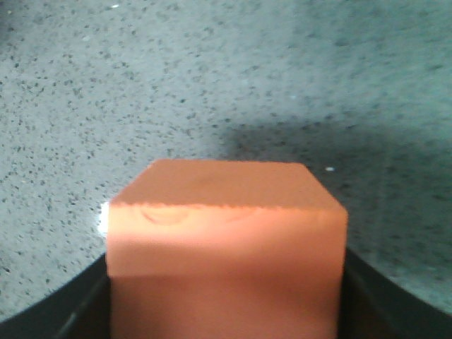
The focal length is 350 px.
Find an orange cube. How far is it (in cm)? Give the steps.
Location: (224, 250)
Opposite edges: (107, 249), (345, 249)
Apparent size = 345 - 107 = 238 px
True size ~ 6.0 cm
Distance = focal length * true size / apparent size = 350 * 6.0 / 238 = 8.8 cm
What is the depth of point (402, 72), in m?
0.17
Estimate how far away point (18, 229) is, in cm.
20.5
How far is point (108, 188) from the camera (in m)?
0.20
